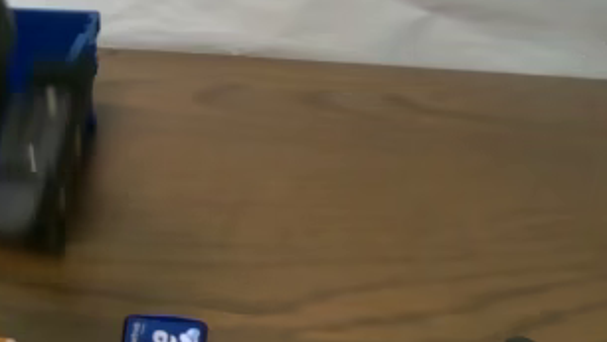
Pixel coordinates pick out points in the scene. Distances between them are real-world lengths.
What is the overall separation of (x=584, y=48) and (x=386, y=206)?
326 millimetres

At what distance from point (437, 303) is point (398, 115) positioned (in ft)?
0.719

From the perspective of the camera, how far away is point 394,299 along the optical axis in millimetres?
369

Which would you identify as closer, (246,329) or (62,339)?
(62,339)

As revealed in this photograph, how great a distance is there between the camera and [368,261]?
39.1 centimetres

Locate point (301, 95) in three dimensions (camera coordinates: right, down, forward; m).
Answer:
(-0.003, -0.065, 0.562)

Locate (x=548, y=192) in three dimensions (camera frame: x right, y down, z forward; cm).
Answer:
(16.7, 1.4, 48.7)

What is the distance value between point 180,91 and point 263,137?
95 millimetres

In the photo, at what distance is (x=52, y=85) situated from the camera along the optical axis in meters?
0.176

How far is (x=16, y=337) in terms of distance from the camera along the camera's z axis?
0.299 metres

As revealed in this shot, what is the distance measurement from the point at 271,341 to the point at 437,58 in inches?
15.44

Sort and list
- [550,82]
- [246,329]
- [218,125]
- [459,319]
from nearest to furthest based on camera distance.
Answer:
[246,329] < [459,319] < [218,125] < [550,82]

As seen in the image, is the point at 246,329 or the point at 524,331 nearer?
the point at 246,329

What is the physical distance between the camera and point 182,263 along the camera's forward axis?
364 mm

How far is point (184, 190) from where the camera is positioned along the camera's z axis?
42.3cm

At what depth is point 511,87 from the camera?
2.076ft

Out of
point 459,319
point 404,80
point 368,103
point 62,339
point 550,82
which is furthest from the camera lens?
point 550,82

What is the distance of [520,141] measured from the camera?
0.545 metres

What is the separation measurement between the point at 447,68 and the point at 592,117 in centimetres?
12.8

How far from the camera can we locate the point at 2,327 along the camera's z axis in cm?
30.3

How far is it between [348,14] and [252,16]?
0.289 ft

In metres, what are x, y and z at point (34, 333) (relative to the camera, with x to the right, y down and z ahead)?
(-0.131, 0.080, 0.304)
